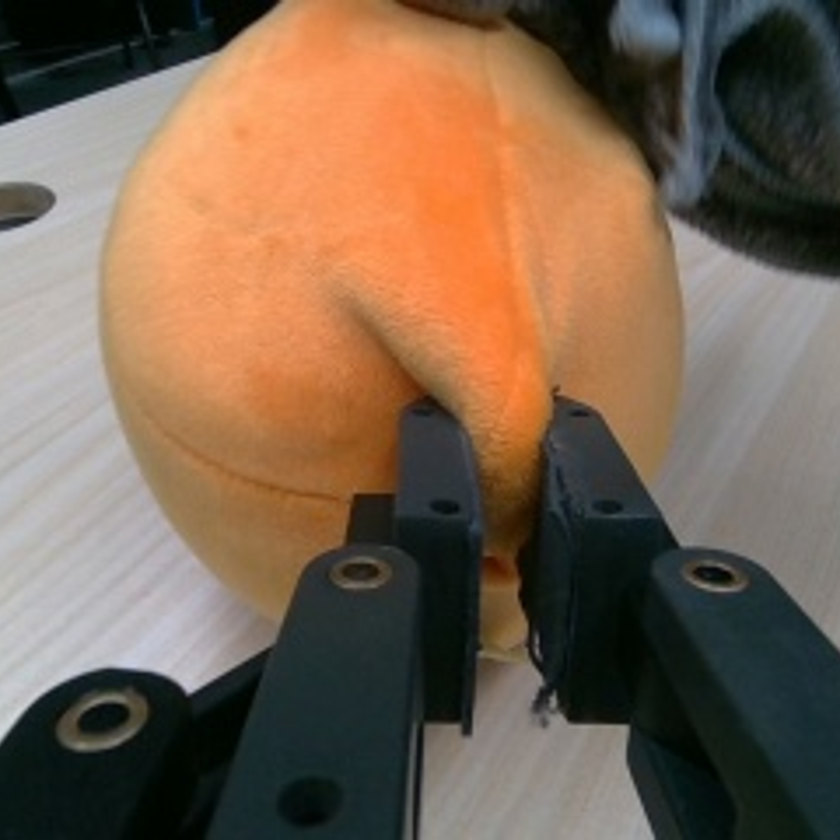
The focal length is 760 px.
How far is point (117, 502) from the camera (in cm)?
21.7
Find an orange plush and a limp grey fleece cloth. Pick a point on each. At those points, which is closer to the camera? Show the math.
Orange plush: at (386, 246), depth: about 9.6 cm
Limp grey fleece cloth: at (768, 96), depth: about 12.7 cm
Depths: 9.6 < 12.7
Closer: orange plush
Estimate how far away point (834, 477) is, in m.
0.229
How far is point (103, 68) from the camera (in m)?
2.267
